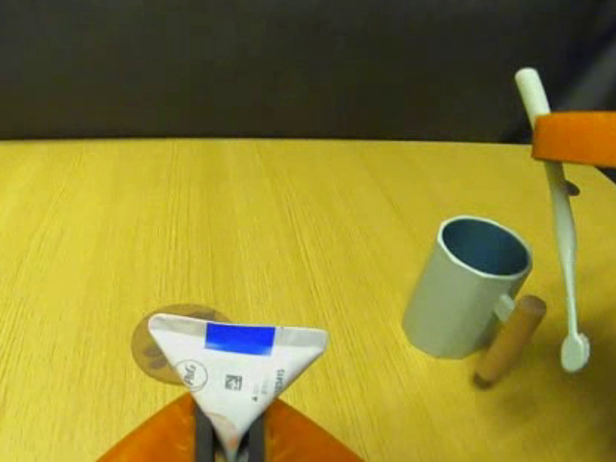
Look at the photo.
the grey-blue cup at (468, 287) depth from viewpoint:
12 inches.
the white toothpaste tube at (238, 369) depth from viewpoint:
5 inches.
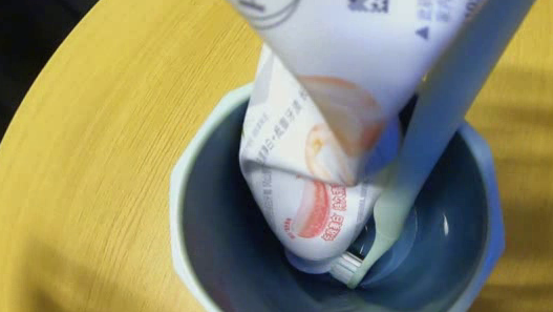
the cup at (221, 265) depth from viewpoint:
4 inches.
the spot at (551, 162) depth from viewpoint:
6 inches.
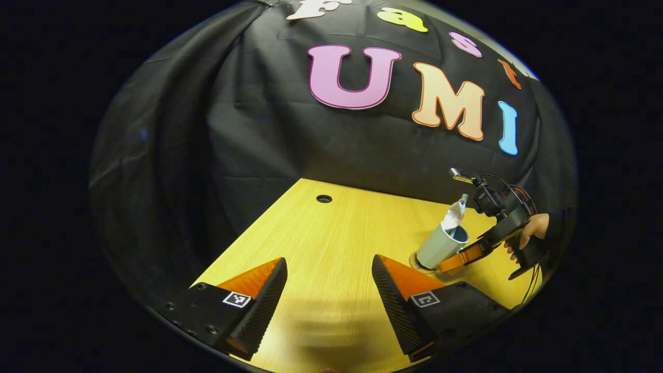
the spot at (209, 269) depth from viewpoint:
8 inches.
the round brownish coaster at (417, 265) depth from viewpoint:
11 inches.
